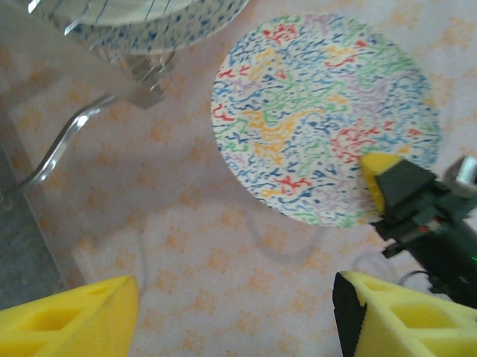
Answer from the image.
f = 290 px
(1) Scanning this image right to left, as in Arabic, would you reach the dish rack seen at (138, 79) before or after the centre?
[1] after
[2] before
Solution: 1
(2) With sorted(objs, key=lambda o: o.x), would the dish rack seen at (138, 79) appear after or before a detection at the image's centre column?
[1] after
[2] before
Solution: 2
